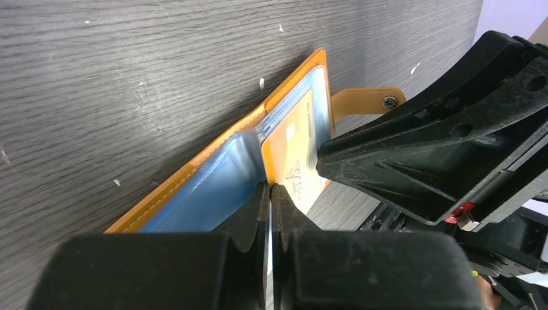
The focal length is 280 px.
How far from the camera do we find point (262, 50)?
137mm

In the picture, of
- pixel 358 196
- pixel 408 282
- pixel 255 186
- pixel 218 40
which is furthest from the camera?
pixel 358 196

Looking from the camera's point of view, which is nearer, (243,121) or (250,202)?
(250,202)

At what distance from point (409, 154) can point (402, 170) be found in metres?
0.013

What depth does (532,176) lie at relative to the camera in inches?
5.43

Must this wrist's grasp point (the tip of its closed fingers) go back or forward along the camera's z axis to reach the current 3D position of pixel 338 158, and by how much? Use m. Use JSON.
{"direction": "forward", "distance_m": 0.018}

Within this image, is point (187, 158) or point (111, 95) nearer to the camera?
point (111, 95)

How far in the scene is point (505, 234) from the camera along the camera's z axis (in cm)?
31.0

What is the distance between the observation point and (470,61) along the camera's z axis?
0.512 ft

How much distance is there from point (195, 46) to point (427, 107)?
0.133 metres

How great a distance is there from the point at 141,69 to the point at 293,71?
85 millimetres

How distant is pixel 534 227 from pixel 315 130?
1.017 ft

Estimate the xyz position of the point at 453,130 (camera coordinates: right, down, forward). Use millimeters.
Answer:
(91, -13, 140)

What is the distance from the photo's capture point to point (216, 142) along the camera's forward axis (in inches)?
4.99

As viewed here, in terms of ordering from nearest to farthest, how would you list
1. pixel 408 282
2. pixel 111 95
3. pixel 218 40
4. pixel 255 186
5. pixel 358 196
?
pixel 408 282
pixel 111 95
pixel 218 40
pixel 255 186
pixel 358 196

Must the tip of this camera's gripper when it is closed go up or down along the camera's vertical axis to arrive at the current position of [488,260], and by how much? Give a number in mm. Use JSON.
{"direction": "down", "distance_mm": 101}

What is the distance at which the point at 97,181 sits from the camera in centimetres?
9.8

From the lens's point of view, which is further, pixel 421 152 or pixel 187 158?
pixel 421 152

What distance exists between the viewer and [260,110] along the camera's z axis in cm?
13.8

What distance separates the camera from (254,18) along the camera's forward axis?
129mm

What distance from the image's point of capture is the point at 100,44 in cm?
8.8

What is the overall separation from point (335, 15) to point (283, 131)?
87mm

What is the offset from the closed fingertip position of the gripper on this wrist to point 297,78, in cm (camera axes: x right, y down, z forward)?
(1.6, -6.0, 0.1)

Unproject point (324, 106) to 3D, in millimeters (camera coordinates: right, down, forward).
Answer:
(31, -30, 172)

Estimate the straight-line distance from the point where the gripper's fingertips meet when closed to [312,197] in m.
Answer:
0.053

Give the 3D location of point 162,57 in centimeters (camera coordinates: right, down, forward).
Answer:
(-4.1, -3.6, 10.3)

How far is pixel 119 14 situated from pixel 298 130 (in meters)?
0.098
